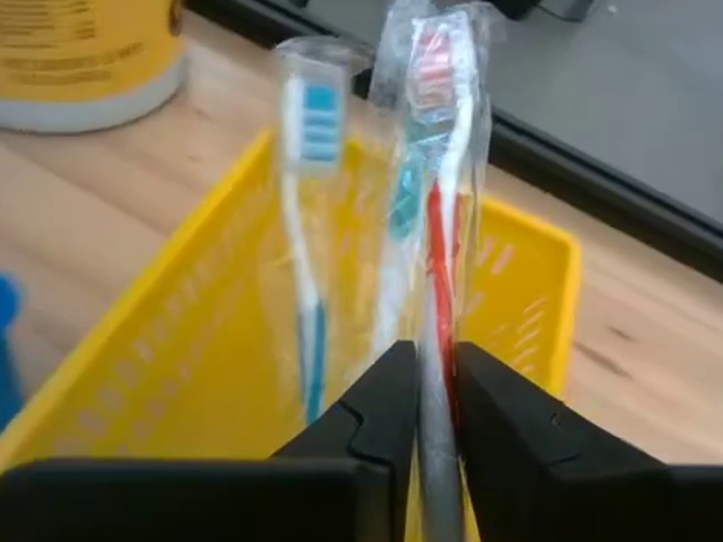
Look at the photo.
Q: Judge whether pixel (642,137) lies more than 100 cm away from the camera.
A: yes
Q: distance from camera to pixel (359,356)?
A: 14.4 cm
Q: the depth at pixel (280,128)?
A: 15.8 cm
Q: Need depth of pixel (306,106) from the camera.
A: 15.6 cm
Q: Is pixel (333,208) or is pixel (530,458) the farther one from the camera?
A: pixel (333,208)
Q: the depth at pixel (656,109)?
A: 197.5 cm
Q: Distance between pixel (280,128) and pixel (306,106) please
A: 1.1 cm
